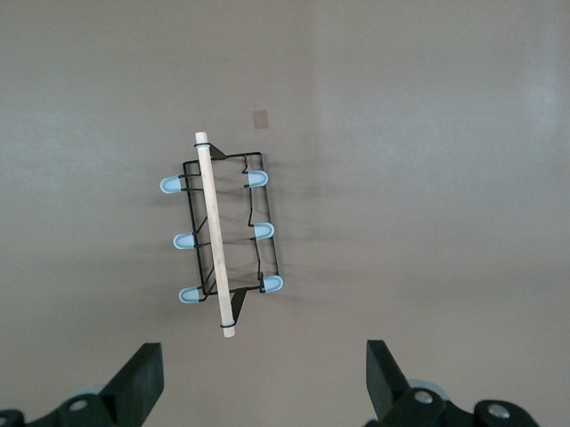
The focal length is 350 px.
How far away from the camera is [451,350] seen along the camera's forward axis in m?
0.615

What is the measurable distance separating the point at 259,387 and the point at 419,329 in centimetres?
30.2

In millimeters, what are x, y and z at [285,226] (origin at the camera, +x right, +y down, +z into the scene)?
(-4, 15, 586)

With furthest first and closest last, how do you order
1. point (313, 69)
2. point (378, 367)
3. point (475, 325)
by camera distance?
1. point (475, 325)
2. point (313, 69)
3. point (378, 367)

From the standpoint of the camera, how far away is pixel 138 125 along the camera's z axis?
56.3 centimetres

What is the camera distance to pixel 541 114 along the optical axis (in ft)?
1.929

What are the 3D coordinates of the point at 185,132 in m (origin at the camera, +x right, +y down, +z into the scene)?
(-0.168, -0.139, 0.567)

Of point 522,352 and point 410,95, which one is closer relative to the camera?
point 410,95

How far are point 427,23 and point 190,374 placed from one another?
0.720 metres

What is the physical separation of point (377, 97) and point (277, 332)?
43.5cm

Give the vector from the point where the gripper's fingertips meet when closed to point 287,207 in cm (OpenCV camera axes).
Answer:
(0.9, -7.9, 41.9)

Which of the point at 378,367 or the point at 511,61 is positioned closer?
the point at 378,367

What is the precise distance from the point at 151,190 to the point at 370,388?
0.515 metres

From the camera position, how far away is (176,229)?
57.9 centimetres

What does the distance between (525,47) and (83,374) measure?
3.077 ft

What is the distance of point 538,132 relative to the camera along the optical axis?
59.0 centimetres

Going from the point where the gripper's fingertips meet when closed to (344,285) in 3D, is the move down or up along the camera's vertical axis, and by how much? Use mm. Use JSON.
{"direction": "down", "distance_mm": 55}

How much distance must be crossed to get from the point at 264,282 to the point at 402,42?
0.451m

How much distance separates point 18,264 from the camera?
22.55 inches

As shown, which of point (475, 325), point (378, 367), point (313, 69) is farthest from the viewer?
point (475, 325)

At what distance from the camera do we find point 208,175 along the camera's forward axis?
39.2cm

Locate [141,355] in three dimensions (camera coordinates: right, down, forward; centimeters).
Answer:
(-5.8, 5.5, 13.7)

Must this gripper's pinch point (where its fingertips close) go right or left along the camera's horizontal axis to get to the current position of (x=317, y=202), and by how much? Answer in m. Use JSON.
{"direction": "right", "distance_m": 0.061}

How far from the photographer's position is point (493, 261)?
60.5 cm

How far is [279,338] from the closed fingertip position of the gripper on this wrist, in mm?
461

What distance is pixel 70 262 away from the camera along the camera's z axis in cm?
57.6
